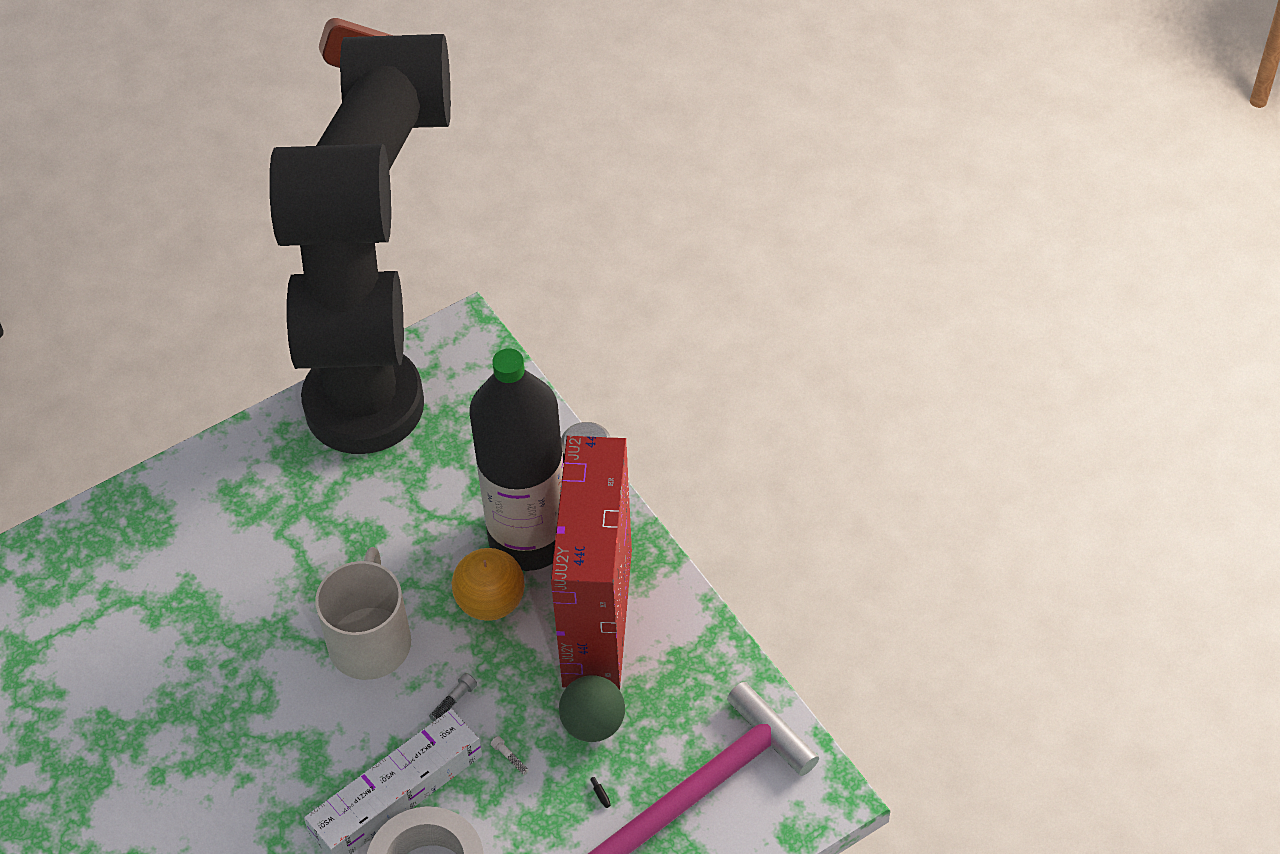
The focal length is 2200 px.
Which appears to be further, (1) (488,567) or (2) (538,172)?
(2) (538,172)

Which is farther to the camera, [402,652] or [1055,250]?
[1055,250]

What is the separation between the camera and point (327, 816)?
2143 mm

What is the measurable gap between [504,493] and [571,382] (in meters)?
1.069

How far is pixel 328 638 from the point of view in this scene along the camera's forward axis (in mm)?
2234

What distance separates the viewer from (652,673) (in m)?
2.271

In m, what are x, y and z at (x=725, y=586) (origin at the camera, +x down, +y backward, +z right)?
(0.223, -3.077, 0.119)

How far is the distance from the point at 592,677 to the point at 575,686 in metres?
0.020

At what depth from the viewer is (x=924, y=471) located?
3.183 m

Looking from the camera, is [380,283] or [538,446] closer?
[538,446]

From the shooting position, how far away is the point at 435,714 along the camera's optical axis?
2233 mm

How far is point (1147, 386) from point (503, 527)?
133.3 centimetres

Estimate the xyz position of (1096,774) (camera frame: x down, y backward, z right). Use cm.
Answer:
(45.7, -289.5, 60.0)

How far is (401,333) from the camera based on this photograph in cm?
237.6

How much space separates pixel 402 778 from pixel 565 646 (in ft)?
0.675

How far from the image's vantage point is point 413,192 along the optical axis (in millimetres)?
3521

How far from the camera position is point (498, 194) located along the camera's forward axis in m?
3.514
